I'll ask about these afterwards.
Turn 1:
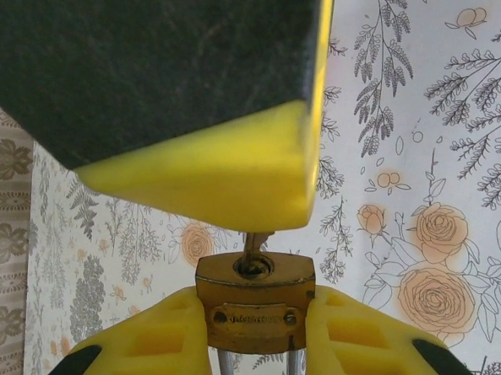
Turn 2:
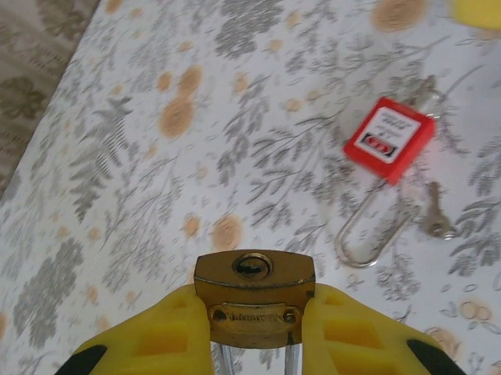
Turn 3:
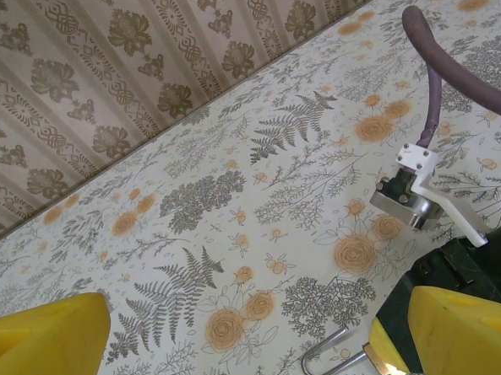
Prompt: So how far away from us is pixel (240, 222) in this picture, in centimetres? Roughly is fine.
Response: 40 centimeters

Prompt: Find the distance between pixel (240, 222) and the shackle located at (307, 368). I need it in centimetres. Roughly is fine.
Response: 18 centimeters

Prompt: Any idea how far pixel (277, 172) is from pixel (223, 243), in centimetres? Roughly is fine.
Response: 11 centimeters

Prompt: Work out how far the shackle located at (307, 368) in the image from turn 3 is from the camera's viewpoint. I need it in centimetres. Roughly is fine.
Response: 27 centimeters

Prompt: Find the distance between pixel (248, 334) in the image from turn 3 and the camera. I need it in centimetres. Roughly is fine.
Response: 31 centimeters

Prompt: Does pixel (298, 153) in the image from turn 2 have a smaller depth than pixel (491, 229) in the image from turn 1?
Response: no

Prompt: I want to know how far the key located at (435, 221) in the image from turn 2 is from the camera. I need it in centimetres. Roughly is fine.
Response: 20 centimeters

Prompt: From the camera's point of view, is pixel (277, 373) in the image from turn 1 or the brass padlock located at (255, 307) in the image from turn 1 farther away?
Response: pixel (277, 373) in the image from turn 1

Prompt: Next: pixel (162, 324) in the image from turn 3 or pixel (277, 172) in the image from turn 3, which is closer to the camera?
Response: pixel (162, 324) in the image from turn 3

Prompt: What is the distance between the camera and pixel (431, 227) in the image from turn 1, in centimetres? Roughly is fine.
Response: 19 centimeters

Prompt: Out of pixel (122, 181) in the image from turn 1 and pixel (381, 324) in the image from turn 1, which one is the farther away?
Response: pixel (381, 324) in the image from turn 1

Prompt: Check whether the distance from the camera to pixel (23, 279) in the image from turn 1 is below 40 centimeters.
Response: no

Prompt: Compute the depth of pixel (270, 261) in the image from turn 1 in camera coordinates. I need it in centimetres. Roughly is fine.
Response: 8 centimeters

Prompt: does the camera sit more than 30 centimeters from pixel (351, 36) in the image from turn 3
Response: yes

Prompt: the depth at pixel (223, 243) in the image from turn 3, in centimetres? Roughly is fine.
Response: 39 centimeters

